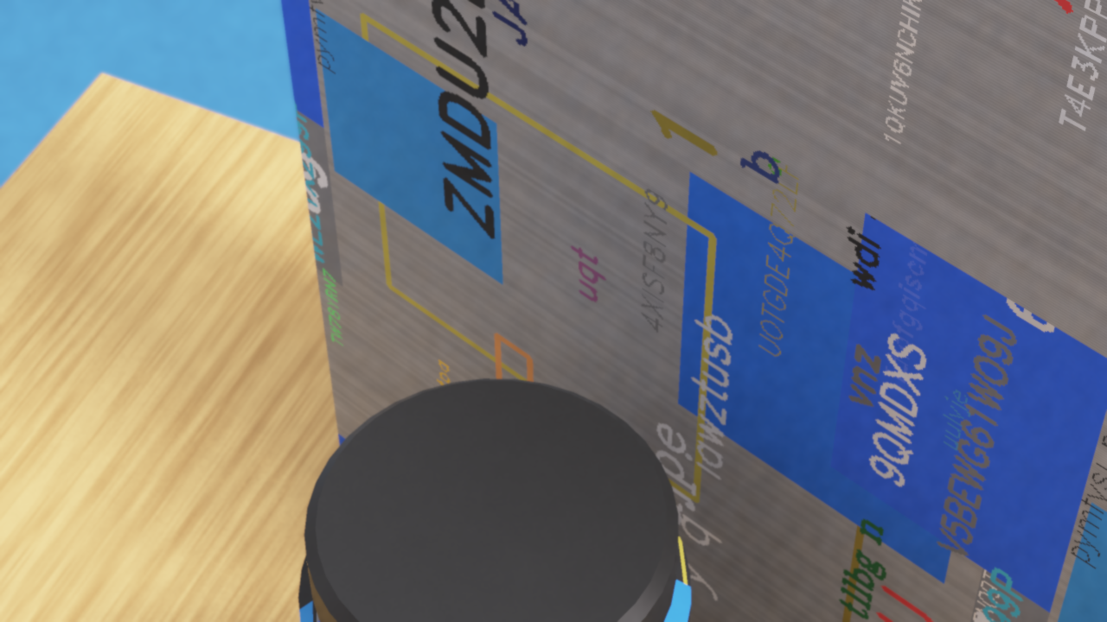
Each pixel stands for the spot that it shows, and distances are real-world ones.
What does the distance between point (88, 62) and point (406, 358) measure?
1.50 meters

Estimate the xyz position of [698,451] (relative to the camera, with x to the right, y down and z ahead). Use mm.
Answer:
(27, 26, 426)

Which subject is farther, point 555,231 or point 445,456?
point 555,231

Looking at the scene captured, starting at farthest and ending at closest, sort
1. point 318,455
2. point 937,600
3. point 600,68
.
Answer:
point 318,455, point 937,600, point 600,68

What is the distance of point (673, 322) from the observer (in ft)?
1.33

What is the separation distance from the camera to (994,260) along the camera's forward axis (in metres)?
0.34

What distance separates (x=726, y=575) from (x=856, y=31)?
151 millimetres

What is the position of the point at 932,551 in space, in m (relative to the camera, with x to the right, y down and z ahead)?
(0.064, 0.041, 0.391)

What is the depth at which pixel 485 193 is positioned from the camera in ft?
1.39

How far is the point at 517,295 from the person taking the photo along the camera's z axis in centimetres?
43.8

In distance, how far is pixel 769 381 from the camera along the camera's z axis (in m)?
0.40

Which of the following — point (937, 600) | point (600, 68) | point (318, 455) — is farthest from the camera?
point (318, 455)

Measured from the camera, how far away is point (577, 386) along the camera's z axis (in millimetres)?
443

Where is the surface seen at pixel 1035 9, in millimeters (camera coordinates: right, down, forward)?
(62, -39, 299)

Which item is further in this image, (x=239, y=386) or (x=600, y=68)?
(x=239, y=386)

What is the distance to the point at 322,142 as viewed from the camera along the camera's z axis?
0.46 meters

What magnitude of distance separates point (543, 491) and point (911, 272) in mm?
71

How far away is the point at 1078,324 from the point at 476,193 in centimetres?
13.3

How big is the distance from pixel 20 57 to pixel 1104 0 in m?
1.74

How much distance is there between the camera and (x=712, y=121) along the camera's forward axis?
362 millimetres

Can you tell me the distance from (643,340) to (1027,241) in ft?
0.34

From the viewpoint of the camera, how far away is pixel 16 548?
1.799 ft
